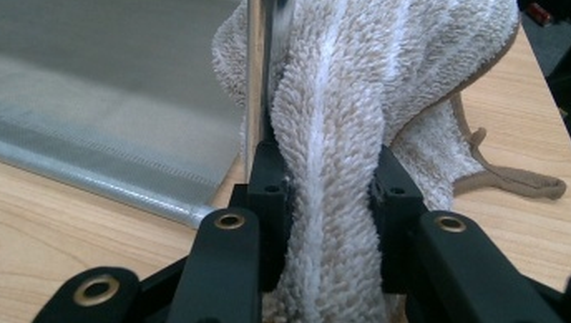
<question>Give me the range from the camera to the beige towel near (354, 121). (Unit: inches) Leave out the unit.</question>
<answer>3.6</answer>
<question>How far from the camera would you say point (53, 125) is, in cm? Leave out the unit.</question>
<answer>19.5</answer>
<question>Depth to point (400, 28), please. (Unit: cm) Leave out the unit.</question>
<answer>9.9</answer>
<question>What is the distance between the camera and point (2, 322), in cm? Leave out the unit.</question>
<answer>13.3</answer>
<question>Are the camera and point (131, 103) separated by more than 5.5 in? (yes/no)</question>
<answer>yes</answer>
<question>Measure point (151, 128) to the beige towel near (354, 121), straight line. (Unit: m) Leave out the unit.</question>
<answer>0.142</answer>
